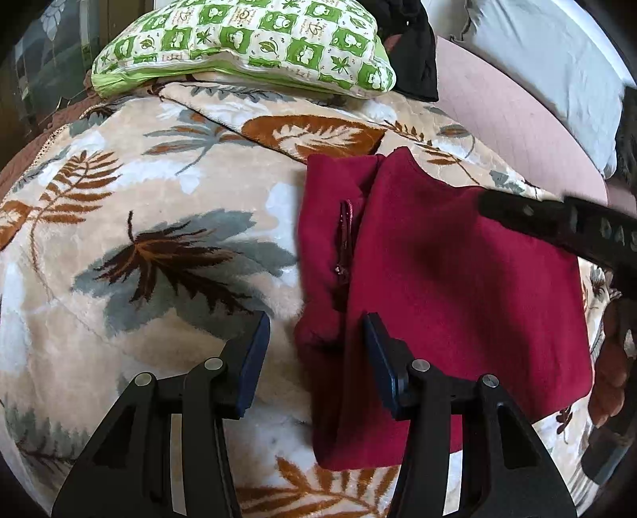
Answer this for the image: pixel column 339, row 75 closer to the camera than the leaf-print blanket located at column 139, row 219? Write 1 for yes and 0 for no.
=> 0
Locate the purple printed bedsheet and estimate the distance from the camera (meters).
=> No purple printed bedsheet in view
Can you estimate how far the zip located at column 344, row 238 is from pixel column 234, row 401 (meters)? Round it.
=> 0.12
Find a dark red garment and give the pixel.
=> column 457, row 279
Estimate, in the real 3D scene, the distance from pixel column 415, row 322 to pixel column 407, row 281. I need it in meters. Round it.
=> 0.03
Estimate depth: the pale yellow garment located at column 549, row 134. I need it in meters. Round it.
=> No pale yellow garment in this image
